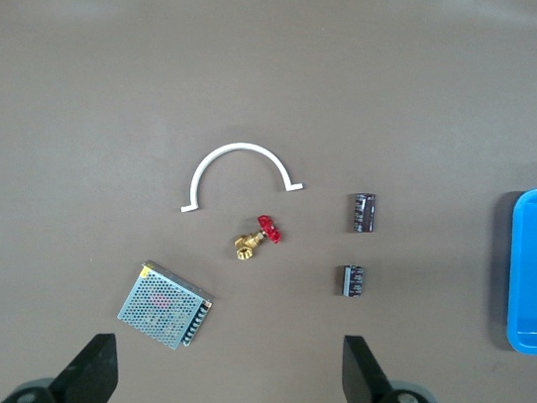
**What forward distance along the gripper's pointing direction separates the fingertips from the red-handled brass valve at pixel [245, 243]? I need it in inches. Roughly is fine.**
18 inches

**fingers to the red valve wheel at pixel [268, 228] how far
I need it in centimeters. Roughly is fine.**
44 centimeters

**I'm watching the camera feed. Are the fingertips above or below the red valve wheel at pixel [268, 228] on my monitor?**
below

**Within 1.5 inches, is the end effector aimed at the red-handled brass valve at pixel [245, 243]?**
yes

